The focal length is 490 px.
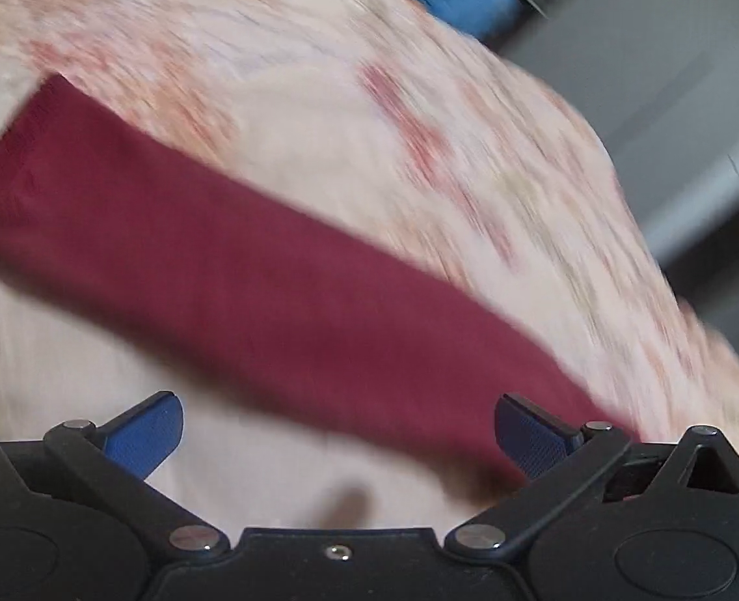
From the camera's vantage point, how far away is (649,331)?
744 mm

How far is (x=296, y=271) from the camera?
0.191 m

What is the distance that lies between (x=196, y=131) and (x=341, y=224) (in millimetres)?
87

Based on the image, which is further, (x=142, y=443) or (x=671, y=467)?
(x=142, y=443)

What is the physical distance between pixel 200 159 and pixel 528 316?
0.271 metres

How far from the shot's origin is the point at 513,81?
1.202 meters

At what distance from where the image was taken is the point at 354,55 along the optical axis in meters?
0.434

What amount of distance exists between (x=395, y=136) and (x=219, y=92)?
0.548 ft

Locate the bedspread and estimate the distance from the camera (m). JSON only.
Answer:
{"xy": [268, 27], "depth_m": 0.334}

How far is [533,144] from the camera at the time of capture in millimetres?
893

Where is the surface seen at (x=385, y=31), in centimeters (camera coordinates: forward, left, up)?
(58.5, -2.6, 36.0)

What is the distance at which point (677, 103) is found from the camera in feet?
7.064

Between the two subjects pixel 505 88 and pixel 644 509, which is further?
pixel 505 88

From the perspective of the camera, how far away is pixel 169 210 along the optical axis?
16.3cm

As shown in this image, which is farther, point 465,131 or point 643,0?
point 643,0

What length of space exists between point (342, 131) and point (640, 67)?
2.708 m

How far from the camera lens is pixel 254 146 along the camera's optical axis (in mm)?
240

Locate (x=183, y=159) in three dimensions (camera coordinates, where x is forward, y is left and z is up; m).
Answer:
(0.182, 0.076, 0.057)

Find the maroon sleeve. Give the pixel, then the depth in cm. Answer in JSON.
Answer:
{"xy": [235, 255], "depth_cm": 17.4}
